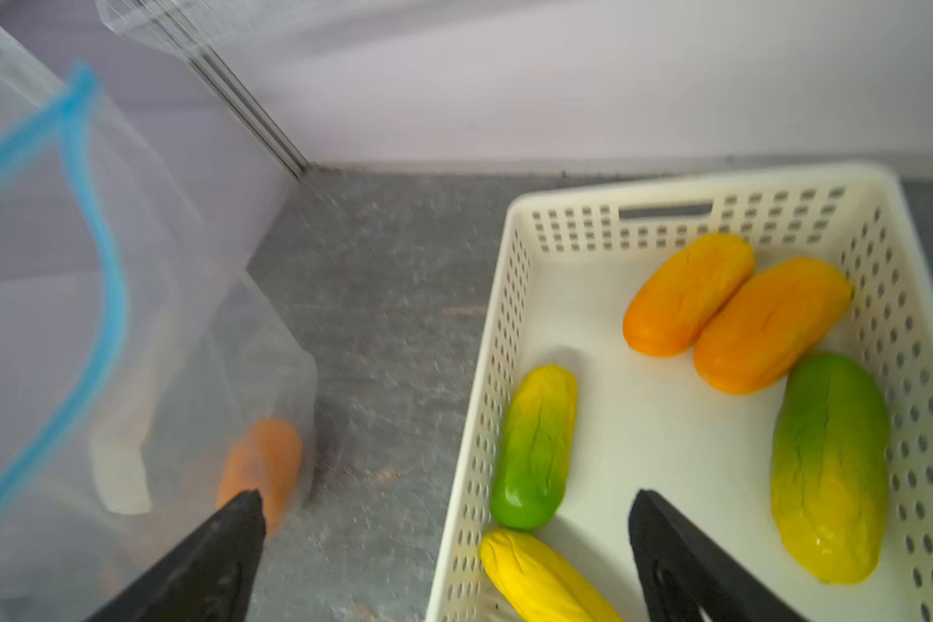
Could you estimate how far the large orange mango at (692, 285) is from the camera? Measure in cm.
28.6 centimeters
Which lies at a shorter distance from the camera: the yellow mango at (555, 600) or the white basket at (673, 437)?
the yellow mango
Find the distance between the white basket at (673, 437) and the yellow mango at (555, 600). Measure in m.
0.137 meters
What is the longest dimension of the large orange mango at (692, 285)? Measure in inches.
4.3 inches
